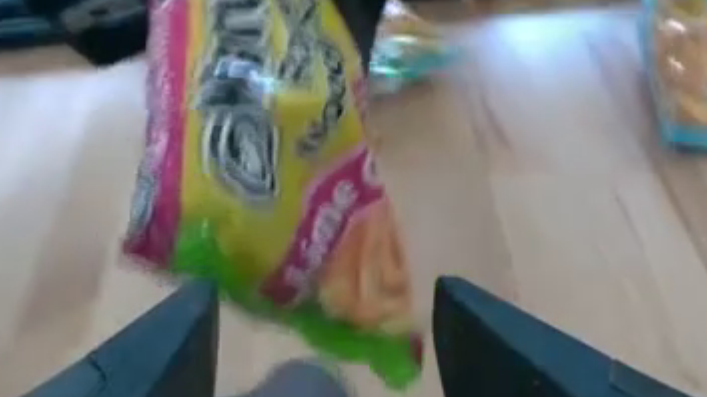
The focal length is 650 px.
[request] checking depth order, the point at (440,342) or the point at (42,360) nearer the camera? Answer in JSON.
[reply] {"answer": "point at (440,342)"}
[request] What's the camera depth reading for the point at (554,36)? Measure in cm. Answer in JSON.
[reply] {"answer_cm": 51.2}
[request] From the point at (586,240), how far is the point at (554,36)? Measure in cm. Answer in JSON.
[reply] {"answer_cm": 19.9}
[request] Please report the distance between the lens and the point at (510,386). Measure in cm. Answer in JSON.
[reply] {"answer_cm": 8.2}
[request] Please tell me whether the point at (0,94) or the point at (586,240) is farther from the camera. Answer in JSON.
[reply] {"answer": "point at (0,94)"}
[request] How distant is the point at (60,270) from the point at (440,342)? Measure in cm. Answer in JSON.
[reply] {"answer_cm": 33.9}
[request] How far is the point at (60,270) from me, looking through this camera? Measure in cm. Answer in JSON.
[reply] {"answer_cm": 38.1}
